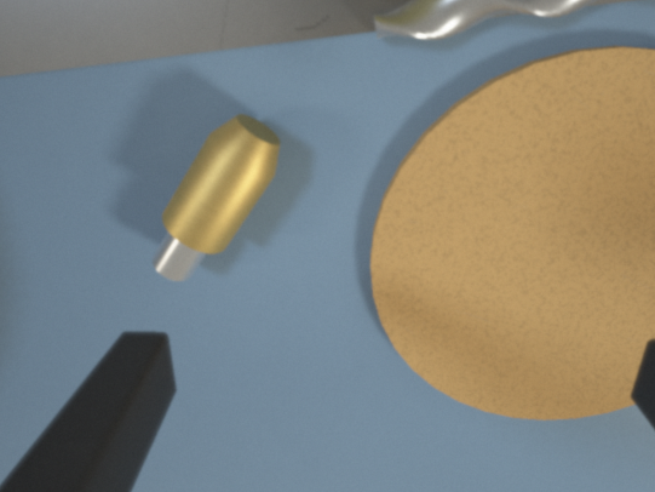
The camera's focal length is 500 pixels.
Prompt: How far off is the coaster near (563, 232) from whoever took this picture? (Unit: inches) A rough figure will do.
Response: Looks like 5 in.

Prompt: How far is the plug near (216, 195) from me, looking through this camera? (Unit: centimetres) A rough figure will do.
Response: It's roughly 11 cm from the lens.

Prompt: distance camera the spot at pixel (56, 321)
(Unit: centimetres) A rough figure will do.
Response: Looks like 15 cm.

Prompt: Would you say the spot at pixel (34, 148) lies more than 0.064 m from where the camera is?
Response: yes

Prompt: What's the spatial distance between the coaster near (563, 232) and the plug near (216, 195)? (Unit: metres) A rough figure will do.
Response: About 0.08 m, straight-line.

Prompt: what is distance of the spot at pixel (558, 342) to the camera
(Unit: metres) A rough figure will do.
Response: That's 0.14 m.

